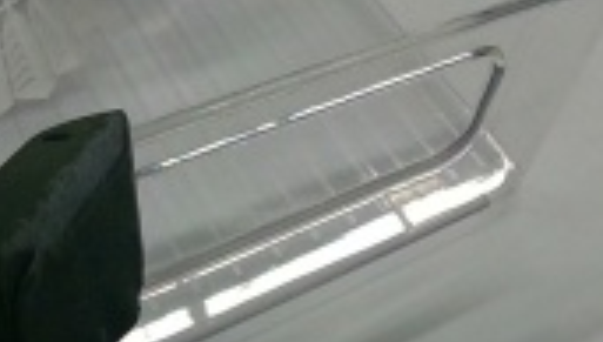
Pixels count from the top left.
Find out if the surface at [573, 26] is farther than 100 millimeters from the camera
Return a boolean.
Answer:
True
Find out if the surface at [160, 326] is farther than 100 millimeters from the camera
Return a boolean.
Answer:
True
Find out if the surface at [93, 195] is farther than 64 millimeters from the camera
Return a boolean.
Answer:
True
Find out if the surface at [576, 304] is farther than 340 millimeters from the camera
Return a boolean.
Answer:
False
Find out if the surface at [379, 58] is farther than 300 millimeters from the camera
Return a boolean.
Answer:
False
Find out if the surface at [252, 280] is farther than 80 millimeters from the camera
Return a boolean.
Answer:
True
